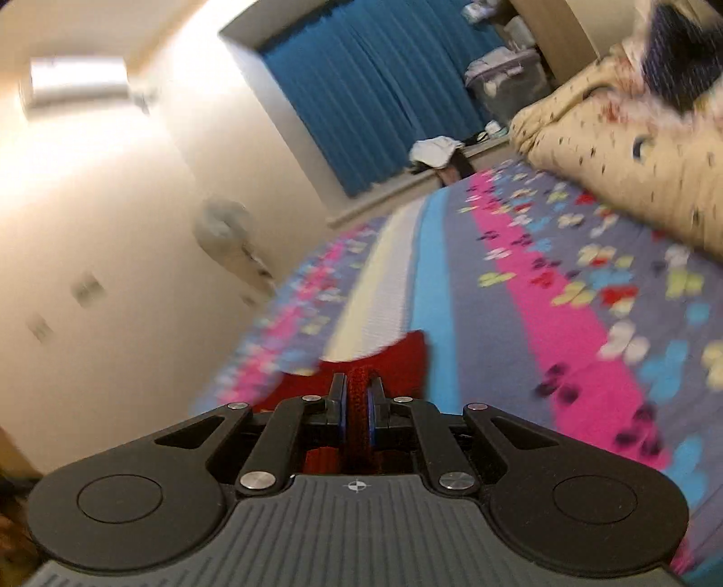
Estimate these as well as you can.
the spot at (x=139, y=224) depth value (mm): 1772
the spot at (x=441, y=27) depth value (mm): 2021
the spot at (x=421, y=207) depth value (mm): 1534
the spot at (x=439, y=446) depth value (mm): 68
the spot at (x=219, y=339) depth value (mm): 2094
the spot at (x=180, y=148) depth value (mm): 2246
